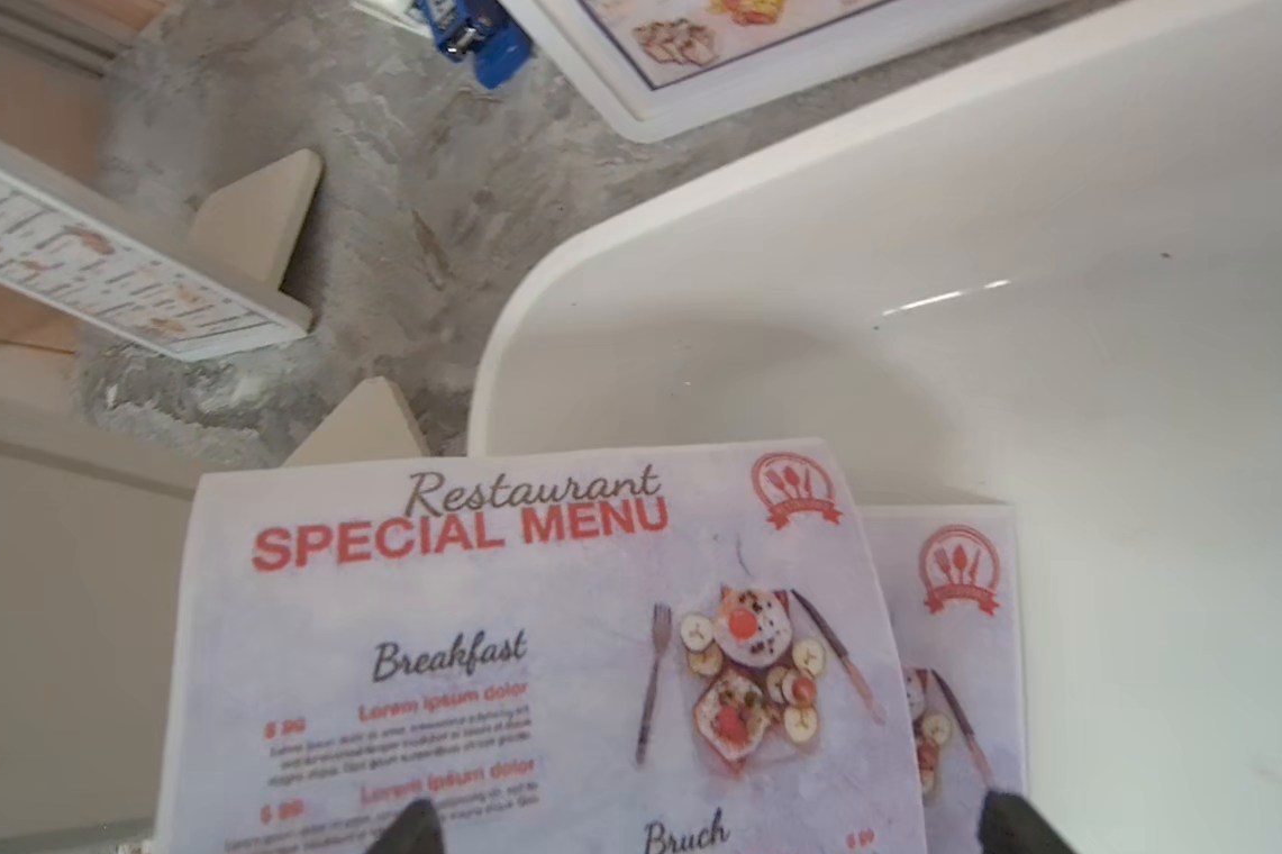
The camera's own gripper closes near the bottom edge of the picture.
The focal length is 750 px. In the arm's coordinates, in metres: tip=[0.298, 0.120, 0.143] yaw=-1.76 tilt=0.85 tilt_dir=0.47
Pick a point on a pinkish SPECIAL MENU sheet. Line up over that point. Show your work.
Pinkish SPECIAL MENU sheet: at (587, 650)
Where the gripper would land: (998, 695)
Gap right in the picture ≈ -0.054 m
Gap up in the picture ≈ 0.015 m
Picture right, in the arm's axes = (cos(yaw), sin(yaw)) = (cos(-1.76), sin(-1.76)) = (-0.188, -0.982)
Picture up, in the arm's axes = (-sin(yaw), cos(yaw)) = (0.982, -0.188)
Move = gap right × picture right + gap up × picture up = -0.054 × (-0.188, -0.982) + 0.015 × (0.982, -0.188) = (0.025, 0.050) m
New position = tip + move = (0.298, 0.120) + (0.025, 0.050) = (0.323, 0.170) m
Distance to move = √(0.025² + 0.050²) = 0.056 m
Already lined up (within 0.02 m)? 0.056 ≥ 0.02, so no
